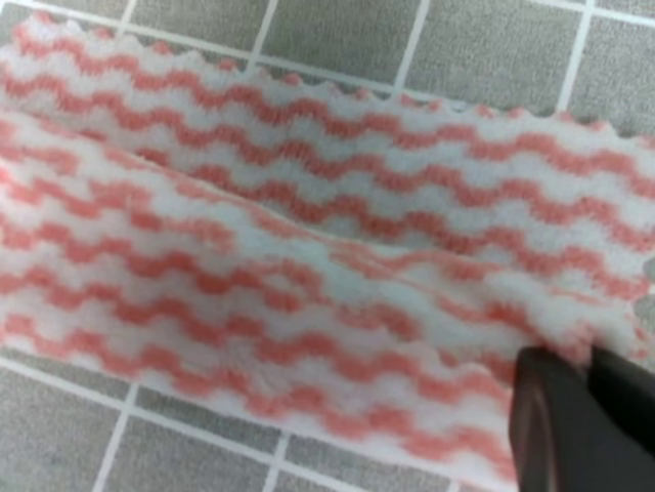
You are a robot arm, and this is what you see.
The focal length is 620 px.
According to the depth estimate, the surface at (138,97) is 203 mm from the camera.
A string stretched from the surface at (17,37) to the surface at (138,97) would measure 53 mm.
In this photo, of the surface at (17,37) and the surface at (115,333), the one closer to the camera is the surface at (115,333).
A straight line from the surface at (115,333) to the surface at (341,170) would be 80 mm long.
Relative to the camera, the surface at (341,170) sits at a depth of 189 mm.
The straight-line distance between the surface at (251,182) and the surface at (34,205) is 62 mm.
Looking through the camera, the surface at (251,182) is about 191 mm away.
